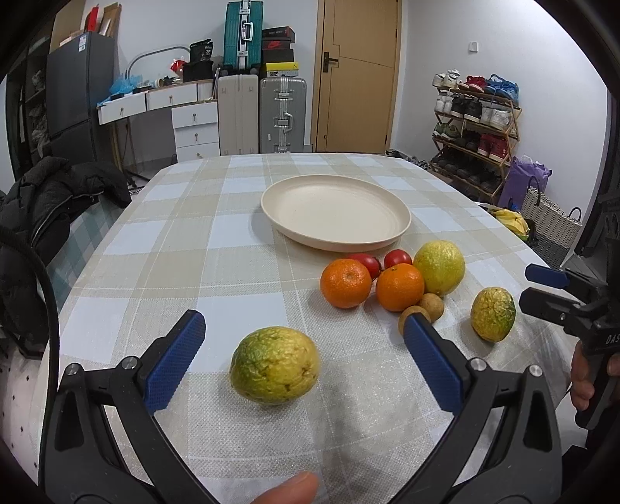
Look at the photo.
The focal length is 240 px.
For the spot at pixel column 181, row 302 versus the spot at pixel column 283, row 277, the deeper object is the spot at pixel column 283, row 277.
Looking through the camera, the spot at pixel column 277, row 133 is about 80 in away.
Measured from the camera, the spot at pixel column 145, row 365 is 2 in away.
